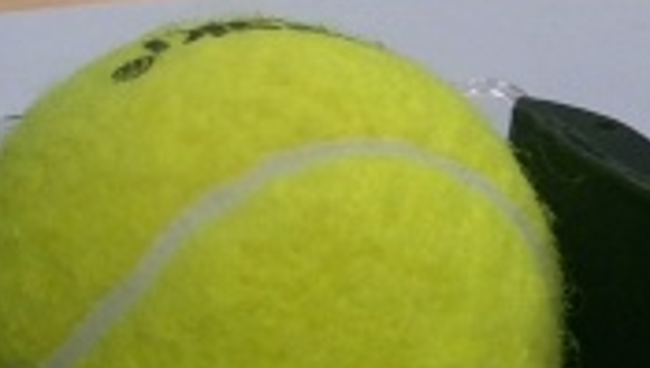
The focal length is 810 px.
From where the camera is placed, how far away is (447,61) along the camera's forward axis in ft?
1.038

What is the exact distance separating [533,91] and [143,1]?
5.89 inches

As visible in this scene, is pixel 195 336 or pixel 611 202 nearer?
pixel 195 336

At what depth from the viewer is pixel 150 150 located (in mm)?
75

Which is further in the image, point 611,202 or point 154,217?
point 611,202

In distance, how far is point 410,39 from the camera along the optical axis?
0.319 metres

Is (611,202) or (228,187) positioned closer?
(228,187)

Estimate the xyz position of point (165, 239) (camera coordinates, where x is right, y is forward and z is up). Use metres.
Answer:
(-0.014, 0.070, -0.005)

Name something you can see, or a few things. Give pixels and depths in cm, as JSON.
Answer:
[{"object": "ball", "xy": [254, 336], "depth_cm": 6.9}]

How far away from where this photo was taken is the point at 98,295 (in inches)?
2.79

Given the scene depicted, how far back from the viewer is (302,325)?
0.070 metres

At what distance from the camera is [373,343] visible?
7.1 centimetres

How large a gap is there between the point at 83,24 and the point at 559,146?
0.226 m

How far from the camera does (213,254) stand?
0.070 meters

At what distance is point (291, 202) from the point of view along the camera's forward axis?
72 millimetres

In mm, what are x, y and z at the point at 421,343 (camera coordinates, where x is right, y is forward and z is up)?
(8, 73, -14)
